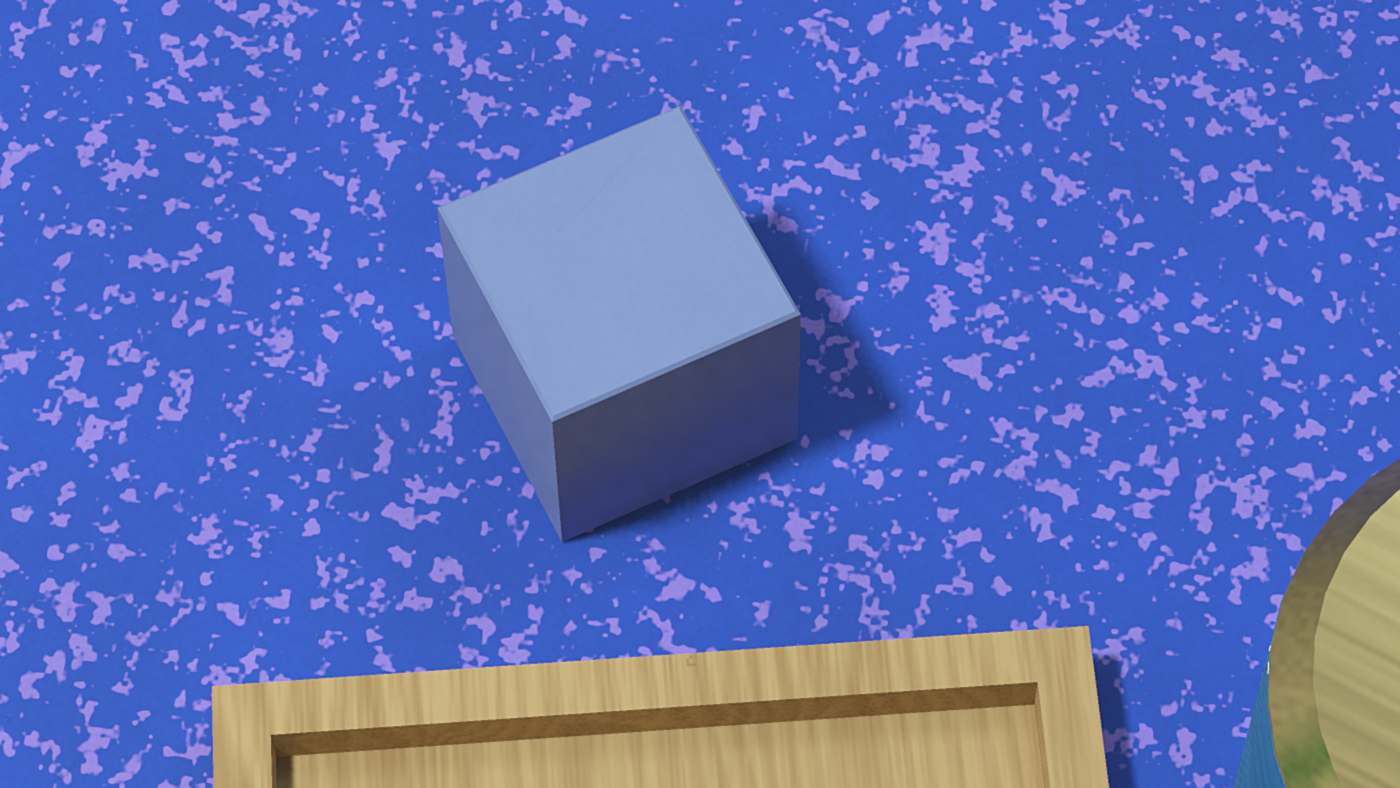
Seen from the camera, the cube at (622,322) lies at a depth of 54.7 cm.
The spot at pixel (733,775) is at a depth of 55.2 cm.
The z-distance from the camera to the spot at pixel (565,219) is 55.5 cm.
The spot at pixel (612,431) appears at a camera distance of 55.1 cm.
The distance between the camera and the spot at pixel (920,766) comes out to 55.3 cm.
